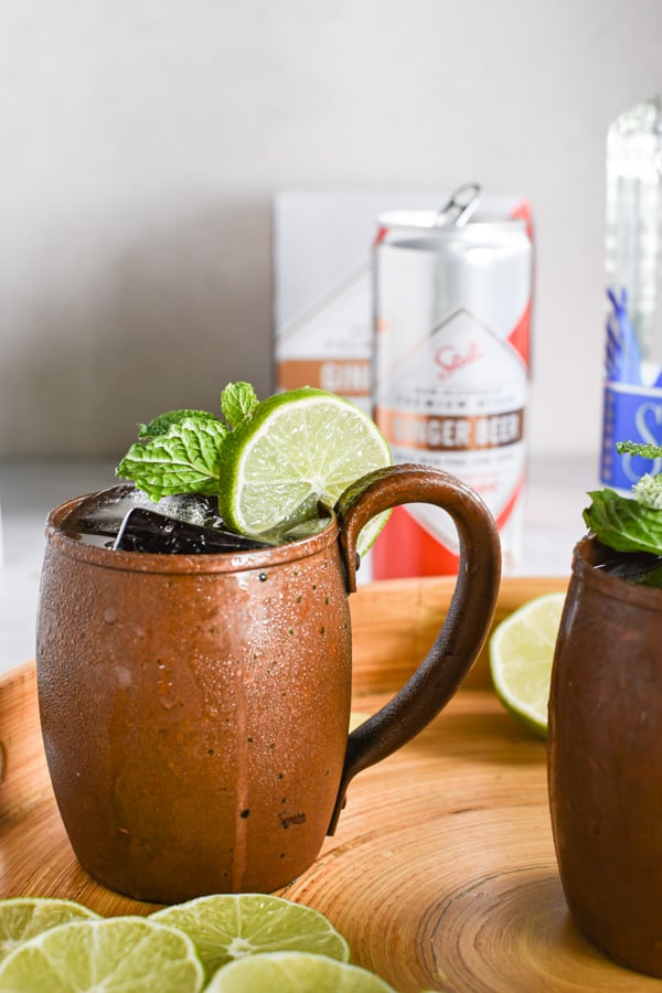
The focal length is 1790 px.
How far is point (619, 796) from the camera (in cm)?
39.2
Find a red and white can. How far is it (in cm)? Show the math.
Location: (454, 370)
Opposite edges: (447, 572), (460, 191)
Apparent size = sqrt((460 - 447)**2 + (572 - 191)**2) = 381 px
True size ~ 14.1 cm
Depth = focal length * true size / apparent size = 1790 * 14.1 / 381 = 66.2 cm
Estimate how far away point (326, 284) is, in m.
0.91
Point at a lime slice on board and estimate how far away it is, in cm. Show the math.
Location: (252, 928)
Opposite edges: (150, 919), (344, 939)
Apparent size = sqrt((344 - 150)**2 + (939 - 919)**2) = 195 px
True size ~ 4.5 cm
Depth = focal length * true size / apparent size = 1790 * 4.5 / 195 = 41.3 cm
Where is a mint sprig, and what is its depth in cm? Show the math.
Location: (185, 447)
Opposite edges: (136, 484), (256, 396)
Apparent size = sqrt((256 - 136)**2 + (484 - 396)**2) = 149 px
True size ~ 3.6 cm
Depth = focal length * true size / apparent size = 1790 * 3.6 / 149 = 43.2 cm
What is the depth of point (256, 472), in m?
0.43
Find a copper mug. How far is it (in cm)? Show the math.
Location: (228, 694)
Opposite edges: (60, 810), (490, 515)
Apparent size = sqrt((490 - 60)**2 + (810 - 515)**2) = 521 px
True size ~ 12.2 cm
Depth = focal length * true size / apparent size = 1790 * 12.2 / 521 = 41.9 cm
